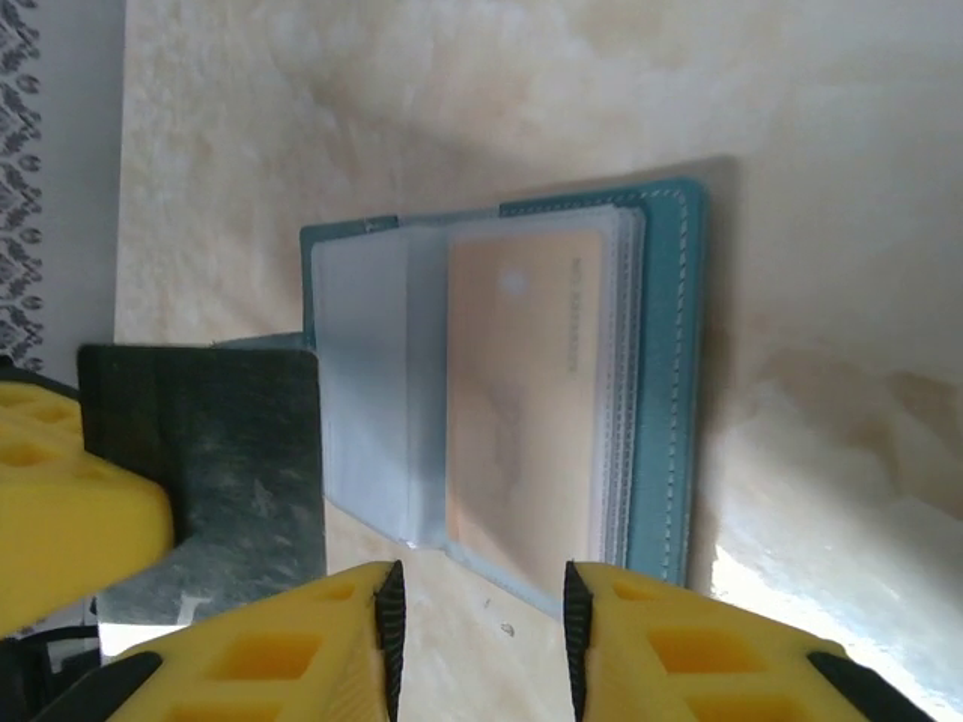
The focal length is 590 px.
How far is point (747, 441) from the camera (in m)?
0.12
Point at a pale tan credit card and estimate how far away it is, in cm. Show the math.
Pixel: (527, 289)
Opposite edges: (523, 579), (526, 233)
Size in pixels = √((526 - 523)² + (579 - 233)²) = 346 px
Physical size ≈ 8.7 cm
Distance from the camera = focal length · physical size / size in pixels = 590 · 8.7 / 346 = 14.8 cm
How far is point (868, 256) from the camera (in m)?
0.10
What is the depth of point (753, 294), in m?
0.11
